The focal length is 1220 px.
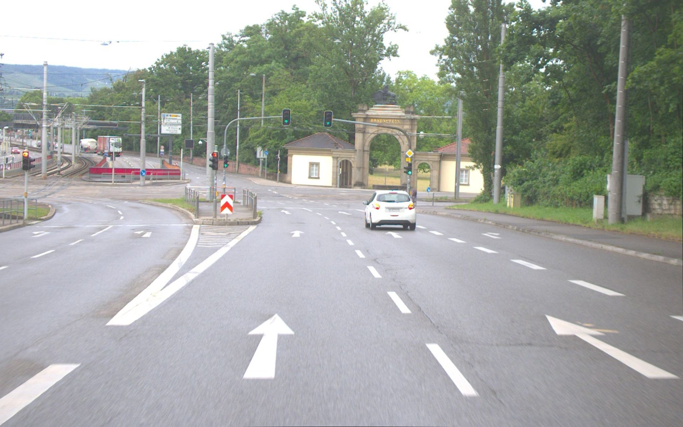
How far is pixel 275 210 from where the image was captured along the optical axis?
159 feet

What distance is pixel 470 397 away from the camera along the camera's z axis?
860 centimetres

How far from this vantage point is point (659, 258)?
25228mm

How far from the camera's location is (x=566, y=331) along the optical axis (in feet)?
41.7

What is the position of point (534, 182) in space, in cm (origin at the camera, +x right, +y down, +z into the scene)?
(1087, -151, 6782)

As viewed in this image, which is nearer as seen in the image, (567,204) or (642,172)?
(642,172)

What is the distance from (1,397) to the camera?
859cm

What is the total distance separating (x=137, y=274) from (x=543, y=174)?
50132 millimetres

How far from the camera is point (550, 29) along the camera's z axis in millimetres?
58361

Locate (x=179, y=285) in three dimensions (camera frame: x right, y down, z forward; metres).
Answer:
(-2.36, 1.11, 17.98)

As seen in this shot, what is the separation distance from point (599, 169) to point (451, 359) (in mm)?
45447

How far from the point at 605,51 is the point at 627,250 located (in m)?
33.2

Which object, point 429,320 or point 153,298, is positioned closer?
point 429,320

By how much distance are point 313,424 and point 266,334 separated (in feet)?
15.0

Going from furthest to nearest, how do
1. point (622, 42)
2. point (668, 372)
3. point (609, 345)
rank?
point (622, 42)
point (609, 345)
point (668, 372)

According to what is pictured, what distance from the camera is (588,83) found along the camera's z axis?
68.1 metres

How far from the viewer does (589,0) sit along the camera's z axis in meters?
57.3

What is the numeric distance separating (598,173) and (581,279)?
34.8 metres

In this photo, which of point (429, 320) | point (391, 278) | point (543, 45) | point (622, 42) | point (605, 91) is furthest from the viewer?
point (543, 45)

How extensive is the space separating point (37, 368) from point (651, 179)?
36016 millimetres

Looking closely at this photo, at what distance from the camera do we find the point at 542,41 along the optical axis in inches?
2558

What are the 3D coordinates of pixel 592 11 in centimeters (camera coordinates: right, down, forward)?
(1070, -832, 5156)

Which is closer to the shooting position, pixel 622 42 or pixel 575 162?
pixel 622 42
